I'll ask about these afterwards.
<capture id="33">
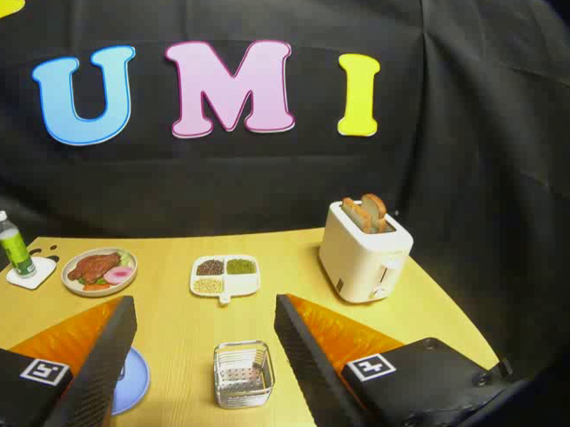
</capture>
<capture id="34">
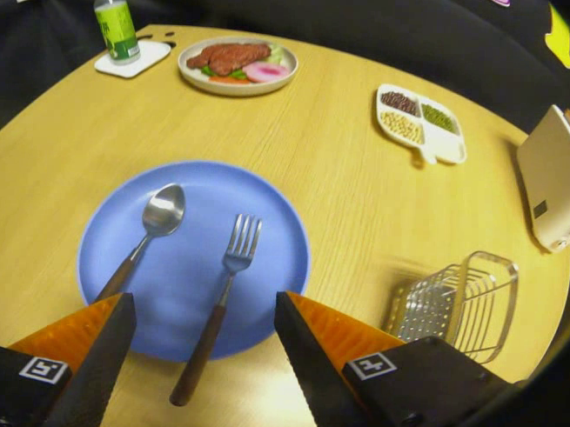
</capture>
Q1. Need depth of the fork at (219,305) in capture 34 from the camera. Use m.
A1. 0.216

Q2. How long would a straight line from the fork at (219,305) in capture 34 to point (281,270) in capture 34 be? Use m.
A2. 0.065

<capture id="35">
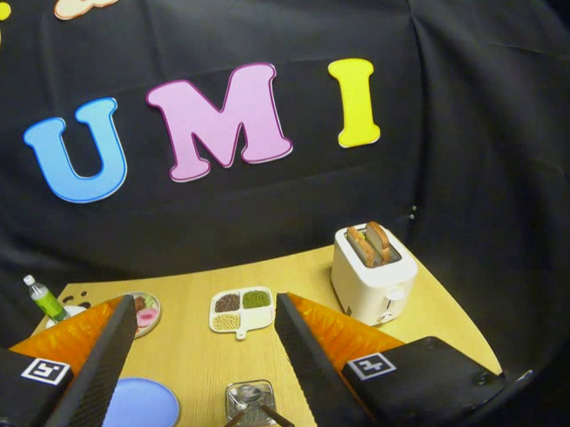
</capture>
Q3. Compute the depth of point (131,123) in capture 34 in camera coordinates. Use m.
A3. 0.334

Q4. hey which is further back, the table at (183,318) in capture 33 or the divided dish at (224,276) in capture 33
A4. divided dish

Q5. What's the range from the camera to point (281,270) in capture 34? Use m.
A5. 0.250

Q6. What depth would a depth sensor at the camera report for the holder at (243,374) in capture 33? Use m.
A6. 0.381

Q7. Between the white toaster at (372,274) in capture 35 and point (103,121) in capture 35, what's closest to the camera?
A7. white toaster at (372,274) in capture 35

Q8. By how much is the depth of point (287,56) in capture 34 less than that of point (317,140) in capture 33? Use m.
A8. 0.431

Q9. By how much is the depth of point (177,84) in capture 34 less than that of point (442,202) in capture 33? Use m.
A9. 0.631

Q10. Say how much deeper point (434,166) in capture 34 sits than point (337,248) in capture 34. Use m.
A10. 0.088

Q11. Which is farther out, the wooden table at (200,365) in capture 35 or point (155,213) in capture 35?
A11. point (155,213) in capture 35

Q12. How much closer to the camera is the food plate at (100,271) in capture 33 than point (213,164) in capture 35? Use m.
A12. 0.195

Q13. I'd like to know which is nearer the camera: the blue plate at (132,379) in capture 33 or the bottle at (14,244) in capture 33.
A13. blue plate

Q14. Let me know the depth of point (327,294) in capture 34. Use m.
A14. 0.252

